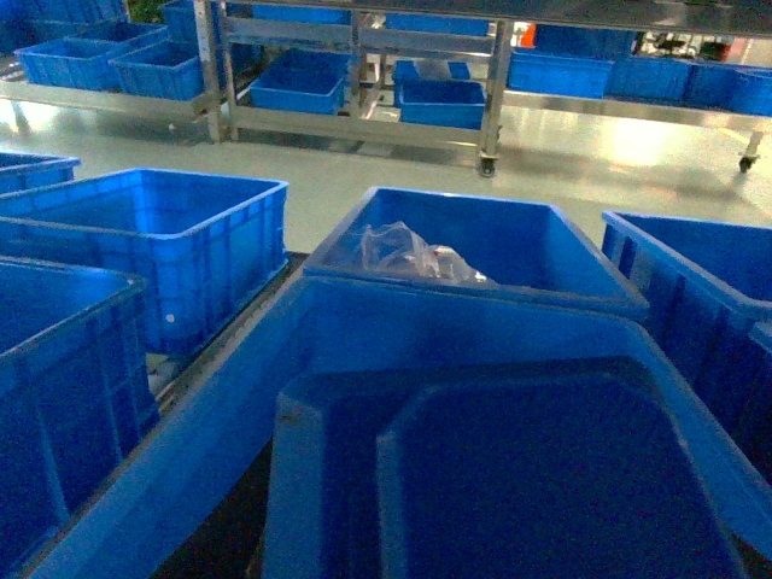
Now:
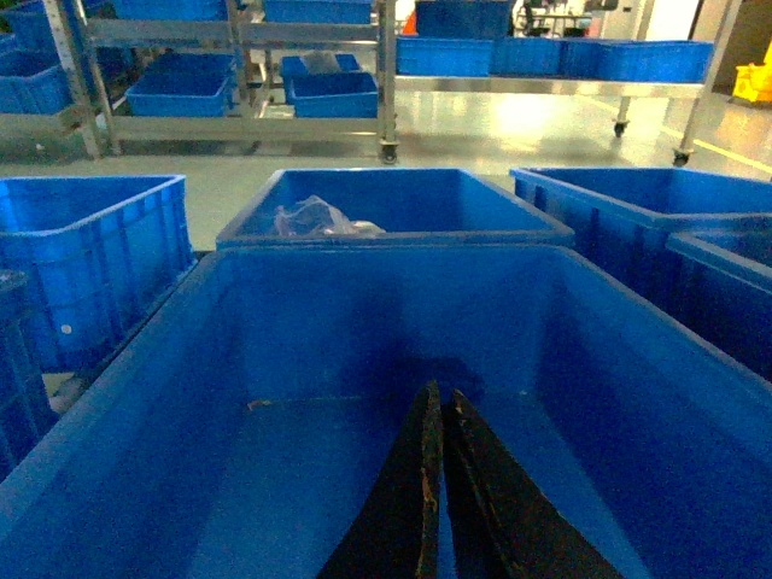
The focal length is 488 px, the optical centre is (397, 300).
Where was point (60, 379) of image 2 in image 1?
[159, 359]
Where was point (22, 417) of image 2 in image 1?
[126, 399]
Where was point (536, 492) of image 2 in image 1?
on the gripper
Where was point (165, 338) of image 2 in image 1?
[247, 365]
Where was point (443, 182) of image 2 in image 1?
[530, 219]
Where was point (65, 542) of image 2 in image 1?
[147, 539]
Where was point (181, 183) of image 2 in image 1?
[284, 190]
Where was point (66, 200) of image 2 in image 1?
[186, 193]
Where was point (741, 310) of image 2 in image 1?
out of view
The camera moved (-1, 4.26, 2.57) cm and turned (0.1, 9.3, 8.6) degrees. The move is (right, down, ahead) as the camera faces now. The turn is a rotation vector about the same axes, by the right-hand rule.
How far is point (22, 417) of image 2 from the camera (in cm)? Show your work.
Match in image 1: (126, 399)
Lens distortion: small
Corrected for the turn = (126, 399) rotated by (-0.1, -9.3, -8.6) degrees = (32, 461)
Disparity in y = 461 − 417 = 44 px
Pixels from centre = 461 − 300 = 161 px
Depth = (focal length × move down − pixels from centre × move ahead) ÷ disparity = (488 × 4.26 − 161 × 2.57) ÷ 44 = (2078.88 − 413.77) ÷ 44 = 1665.11 ÷ 44 = 37.8 cm
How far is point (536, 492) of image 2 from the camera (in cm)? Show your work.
Match in image 1: it moves with the camera, so can't triangulate
Depth by eye ≈ 7.2 cm
